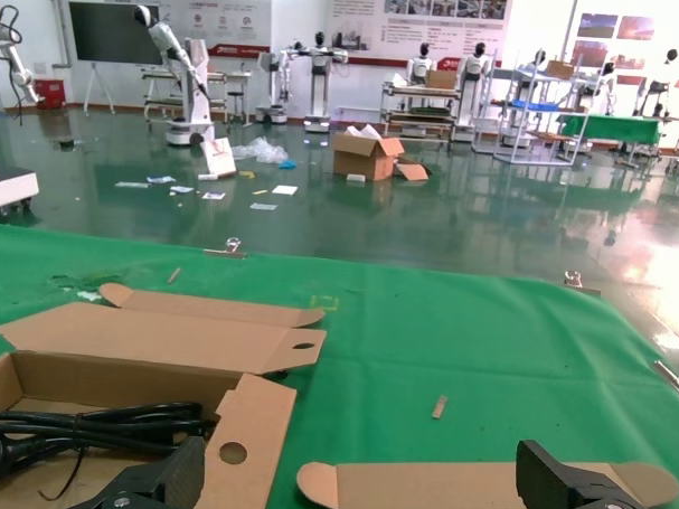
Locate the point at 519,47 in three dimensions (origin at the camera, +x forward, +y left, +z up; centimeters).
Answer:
(529.7, -216.5, 249.1)

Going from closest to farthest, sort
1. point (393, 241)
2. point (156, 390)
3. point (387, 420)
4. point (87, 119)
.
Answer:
point (156, 390)
point (387, 420)
point (393, 241)
point (87, 119)

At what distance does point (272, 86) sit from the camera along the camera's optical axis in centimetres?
579.9

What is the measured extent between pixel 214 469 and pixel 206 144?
12.206 feet

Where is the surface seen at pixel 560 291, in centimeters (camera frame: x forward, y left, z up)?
(68.4, -34.6, -5.8)

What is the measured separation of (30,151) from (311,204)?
9.516 feet

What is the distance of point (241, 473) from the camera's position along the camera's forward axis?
0.948 feet

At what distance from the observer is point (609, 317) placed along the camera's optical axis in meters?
0.620

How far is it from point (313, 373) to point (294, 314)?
11.4 cm

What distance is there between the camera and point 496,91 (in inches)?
211.85

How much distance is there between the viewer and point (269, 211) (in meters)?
3.251

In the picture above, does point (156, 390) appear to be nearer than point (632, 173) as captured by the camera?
Yes

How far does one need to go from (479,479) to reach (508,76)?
5672 mm

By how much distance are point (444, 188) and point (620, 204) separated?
158.6 cm

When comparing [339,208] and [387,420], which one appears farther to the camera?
[339,208]

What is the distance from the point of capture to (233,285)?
2.135 ft

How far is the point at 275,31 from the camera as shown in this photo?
18.752 feet

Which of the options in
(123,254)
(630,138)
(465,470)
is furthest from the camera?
(630,138)

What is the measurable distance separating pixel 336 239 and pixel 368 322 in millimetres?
2321

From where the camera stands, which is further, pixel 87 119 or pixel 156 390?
pixel 87 119

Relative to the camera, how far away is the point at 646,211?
12.587 ft

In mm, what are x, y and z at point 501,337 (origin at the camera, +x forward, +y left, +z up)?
(569, -211, -108)

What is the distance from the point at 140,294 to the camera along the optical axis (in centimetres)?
60.1
